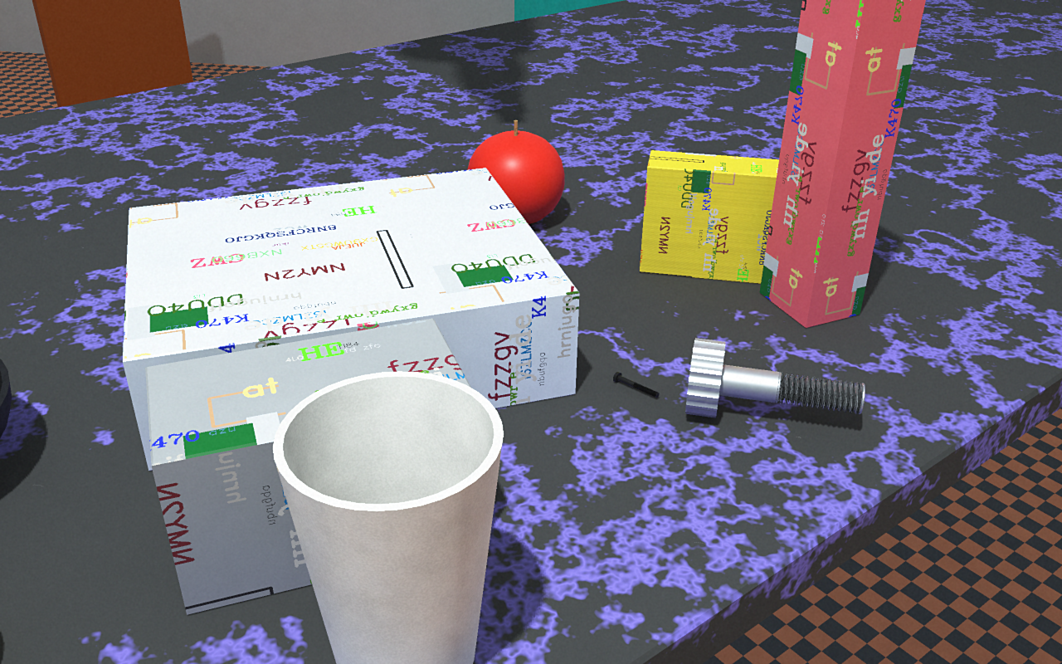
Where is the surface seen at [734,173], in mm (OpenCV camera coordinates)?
(121, -94, 593)

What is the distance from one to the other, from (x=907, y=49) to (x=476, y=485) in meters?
0.349

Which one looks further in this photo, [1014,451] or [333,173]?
[1014,451]

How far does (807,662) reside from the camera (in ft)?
5.014

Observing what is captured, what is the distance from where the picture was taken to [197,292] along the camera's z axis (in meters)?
0.484

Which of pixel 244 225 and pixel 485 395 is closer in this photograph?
pixel 485 395

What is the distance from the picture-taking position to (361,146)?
82.3 centimetres

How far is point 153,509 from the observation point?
44.3 cm

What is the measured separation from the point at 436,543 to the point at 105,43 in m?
2.784

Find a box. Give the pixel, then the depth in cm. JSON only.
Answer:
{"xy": [707, 216], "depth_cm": 60.9}

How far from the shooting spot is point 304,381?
39.6 cm

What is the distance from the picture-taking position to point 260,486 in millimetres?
372

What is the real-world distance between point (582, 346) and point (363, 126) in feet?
1.293

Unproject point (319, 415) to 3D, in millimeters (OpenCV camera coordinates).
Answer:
(-72, 29, 343)

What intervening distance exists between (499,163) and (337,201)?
0.414ft

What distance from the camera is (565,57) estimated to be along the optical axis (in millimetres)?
1048

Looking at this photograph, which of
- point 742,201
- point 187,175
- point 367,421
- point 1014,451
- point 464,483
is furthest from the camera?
point 1014,451

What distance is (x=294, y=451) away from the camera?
0.331 m
